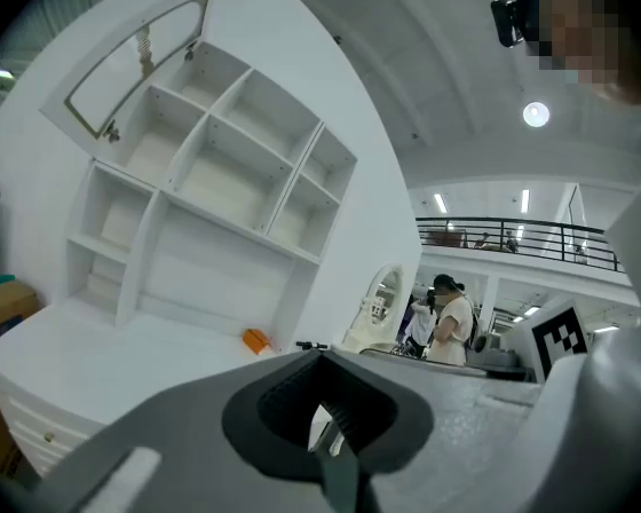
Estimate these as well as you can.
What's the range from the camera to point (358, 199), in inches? 47.2 inches, roughly.
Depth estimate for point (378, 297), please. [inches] Looks like 60.2 inches.
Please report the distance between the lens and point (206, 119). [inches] I'd say 17.8 inches.
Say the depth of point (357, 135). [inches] About 44.7 inches from the camera.
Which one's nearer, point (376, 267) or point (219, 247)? Point (219, 247), I think.
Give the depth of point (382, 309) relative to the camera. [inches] Somewhere near 62.7 inches.
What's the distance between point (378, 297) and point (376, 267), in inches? Roughly 11.9 inches.
